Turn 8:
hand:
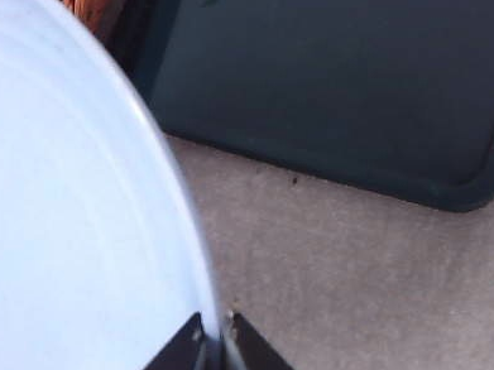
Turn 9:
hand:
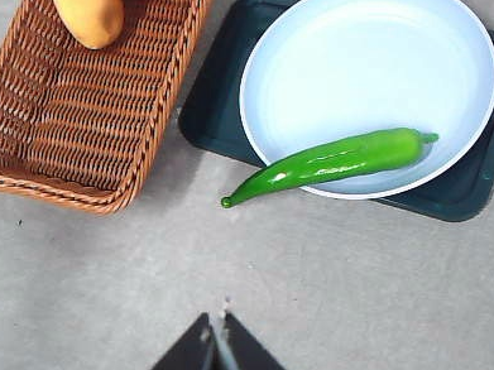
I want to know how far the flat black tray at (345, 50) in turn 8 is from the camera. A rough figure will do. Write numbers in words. thirty-five centimetres
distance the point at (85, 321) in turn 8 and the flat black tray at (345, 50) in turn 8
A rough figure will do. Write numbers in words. twenty-five centimetres
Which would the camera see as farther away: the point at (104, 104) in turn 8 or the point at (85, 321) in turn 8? the point at (85, 321) in turn 8
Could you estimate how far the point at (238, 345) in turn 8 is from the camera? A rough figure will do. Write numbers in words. eleven centimetres
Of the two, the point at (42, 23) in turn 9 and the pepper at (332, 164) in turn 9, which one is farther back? the point at (42, 23) in turn 9
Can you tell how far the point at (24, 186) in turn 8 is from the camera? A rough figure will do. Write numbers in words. fifteen centimetres
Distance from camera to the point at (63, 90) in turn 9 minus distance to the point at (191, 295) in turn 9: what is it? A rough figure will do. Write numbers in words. nine centimetres
